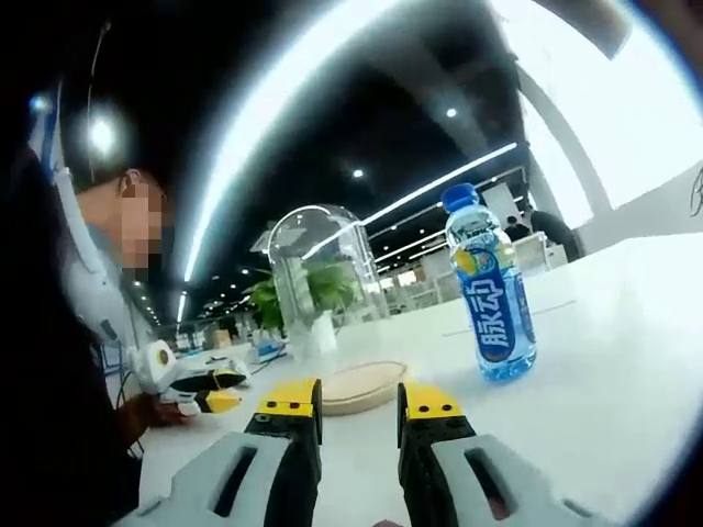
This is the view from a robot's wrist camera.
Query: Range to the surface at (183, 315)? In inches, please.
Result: 184.1
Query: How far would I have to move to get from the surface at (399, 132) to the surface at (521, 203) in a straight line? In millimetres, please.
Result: 3619
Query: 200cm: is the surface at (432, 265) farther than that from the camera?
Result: Yes.
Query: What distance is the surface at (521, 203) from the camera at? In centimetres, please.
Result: 422.3
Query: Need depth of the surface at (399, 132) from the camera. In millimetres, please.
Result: 2483
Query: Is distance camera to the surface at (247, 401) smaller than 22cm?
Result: No.
